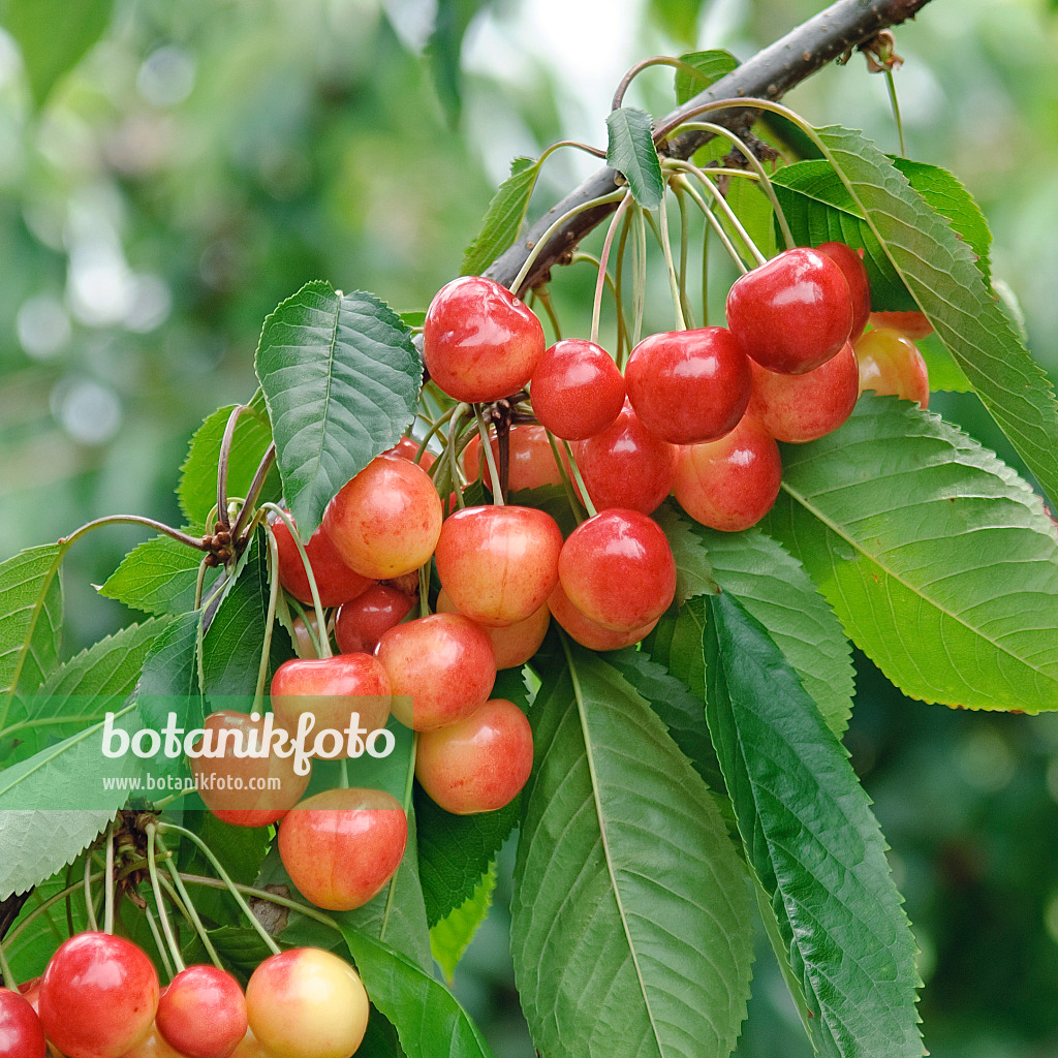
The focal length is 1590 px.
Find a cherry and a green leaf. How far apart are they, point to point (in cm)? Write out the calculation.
Cherry: pixel (498, 562), depth: about 27.6 cm
Green leaf: pixel (335, 391), depth: about 27.5 cm
Gap across the image: about 4.1 cm
Depth gap = 27.6 - 27.5 = 0.1 cm
Total distance = sqrt(gap across the image^2 + depth gap^2) = sqrt(4.1^2 + 0.1^2) = 4.1 cm
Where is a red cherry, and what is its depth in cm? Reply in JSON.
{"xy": [343, 845], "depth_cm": 26.6}
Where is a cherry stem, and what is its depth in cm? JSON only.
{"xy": [224, 879], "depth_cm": 27.8}
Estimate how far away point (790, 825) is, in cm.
27.3
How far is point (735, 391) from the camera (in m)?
0.281
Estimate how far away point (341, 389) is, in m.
0.276
